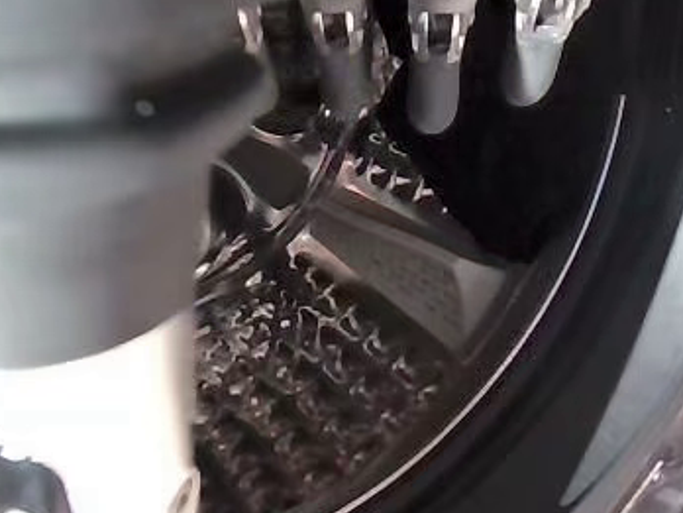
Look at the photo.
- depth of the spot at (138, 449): 8.2 centimetres
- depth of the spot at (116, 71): 5.5 centimetres
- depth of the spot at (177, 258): 7.0 centimetres
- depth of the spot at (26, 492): 8.2 centimetres
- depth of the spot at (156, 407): 7.9 centimetres
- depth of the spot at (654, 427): 24.1 centimetres
